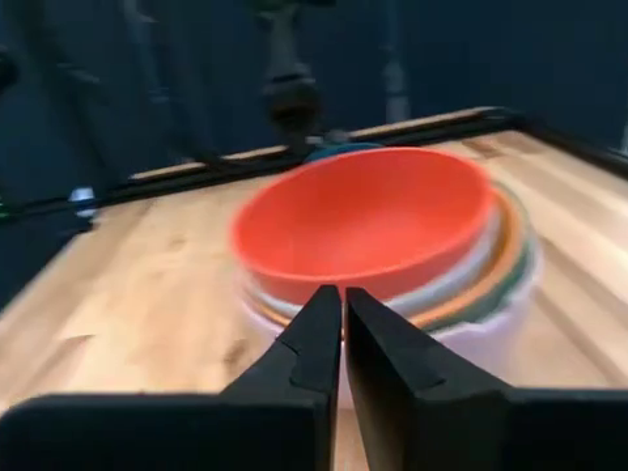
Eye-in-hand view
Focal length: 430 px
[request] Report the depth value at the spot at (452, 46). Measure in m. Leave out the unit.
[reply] 1.522
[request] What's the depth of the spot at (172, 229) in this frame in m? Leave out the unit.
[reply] 0.605
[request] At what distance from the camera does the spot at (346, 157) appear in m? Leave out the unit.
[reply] 0.310
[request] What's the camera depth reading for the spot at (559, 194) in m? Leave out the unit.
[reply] 0.488
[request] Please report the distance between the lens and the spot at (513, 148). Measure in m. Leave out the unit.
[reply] 0.653
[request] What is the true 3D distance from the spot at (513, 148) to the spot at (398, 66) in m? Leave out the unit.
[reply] 1.024
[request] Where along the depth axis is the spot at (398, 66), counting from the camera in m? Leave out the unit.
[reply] 1.555
